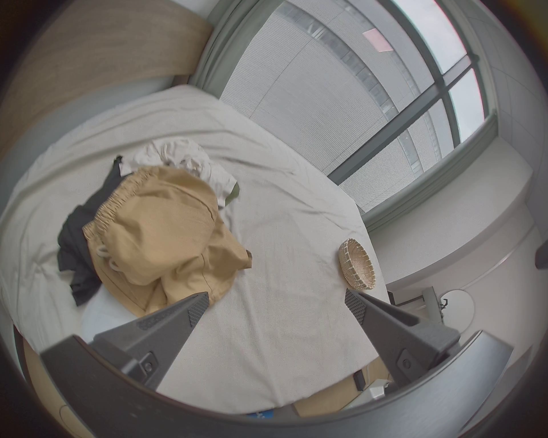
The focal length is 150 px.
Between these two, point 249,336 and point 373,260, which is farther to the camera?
point 373,260

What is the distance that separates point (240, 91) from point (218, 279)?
4.259ft

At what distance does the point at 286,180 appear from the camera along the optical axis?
75.2 centimetres

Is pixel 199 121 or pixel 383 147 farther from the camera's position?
pixel 383 147

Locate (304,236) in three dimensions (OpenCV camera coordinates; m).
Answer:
(0.130, 0.070, 0.594)

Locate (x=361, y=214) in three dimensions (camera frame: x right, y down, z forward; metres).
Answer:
(1.178, -0.055, 1.784)

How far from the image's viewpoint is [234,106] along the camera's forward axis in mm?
999

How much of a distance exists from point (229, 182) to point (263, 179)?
21.8 centimetres

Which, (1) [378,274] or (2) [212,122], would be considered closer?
(2) [212,122]

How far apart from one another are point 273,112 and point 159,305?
1.36 meters

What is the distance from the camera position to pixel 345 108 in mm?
1002

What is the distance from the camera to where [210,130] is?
0.58 meters

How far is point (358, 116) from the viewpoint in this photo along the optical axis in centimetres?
103.6

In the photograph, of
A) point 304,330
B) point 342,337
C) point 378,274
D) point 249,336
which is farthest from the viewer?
point 378,274

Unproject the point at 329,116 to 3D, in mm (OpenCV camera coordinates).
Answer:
(485, -884, 1067)

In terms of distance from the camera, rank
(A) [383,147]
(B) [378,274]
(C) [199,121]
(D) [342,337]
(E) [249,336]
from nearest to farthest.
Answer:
(E) [249,336] → (D) [342,337] → (C) [199,121] → (B) [378,274] → (A) [383,147]

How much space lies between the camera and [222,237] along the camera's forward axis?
27.7 centimetres

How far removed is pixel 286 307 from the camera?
37.4 centimetres

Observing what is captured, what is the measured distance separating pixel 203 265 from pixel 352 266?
55.6 centimetres

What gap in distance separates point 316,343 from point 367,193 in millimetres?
1685

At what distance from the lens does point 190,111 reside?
571 millimetres

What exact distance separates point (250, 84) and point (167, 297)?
1.35m

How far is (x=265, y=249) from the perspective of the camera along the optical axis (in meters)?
0.44
